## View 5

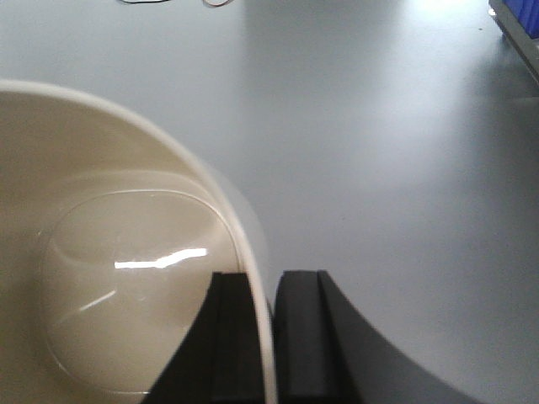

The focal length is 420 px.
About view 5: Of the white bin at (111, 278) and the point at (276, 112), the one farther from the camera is the point at (276, 112).
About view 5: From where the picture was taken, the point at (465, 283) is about 43.8 inches away.
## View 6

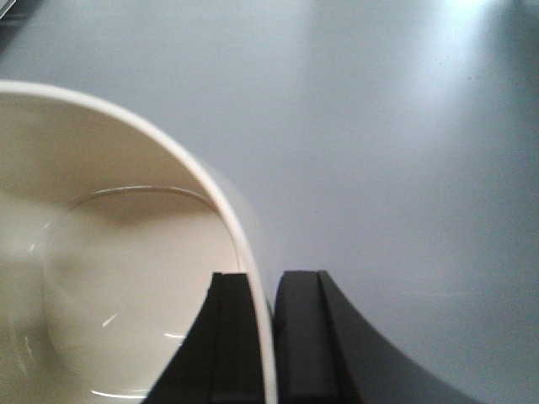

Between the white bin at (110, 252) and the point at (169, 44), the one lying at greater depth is the point at (169, 44).
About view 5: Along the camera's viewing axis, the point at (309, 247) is 47.6 inches out.
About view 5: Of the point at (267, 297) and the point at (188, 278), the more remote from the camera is the point at (267, 297).
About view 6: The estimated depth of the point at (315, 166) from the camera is 55.2 inches.
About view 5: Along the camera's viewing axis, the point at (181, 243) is 6.7 inches out.
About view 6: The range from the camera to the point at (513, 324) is 42.1 inches.
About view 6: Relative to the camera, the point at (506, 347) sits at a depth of 40.9 inches.
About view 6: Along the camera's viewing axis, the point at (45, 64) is 74.1 inches out.
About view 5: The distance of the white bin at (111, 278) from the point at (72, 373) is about 1.5 inches.
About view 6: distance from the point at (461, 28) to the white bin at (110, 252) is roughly 77.9 inches
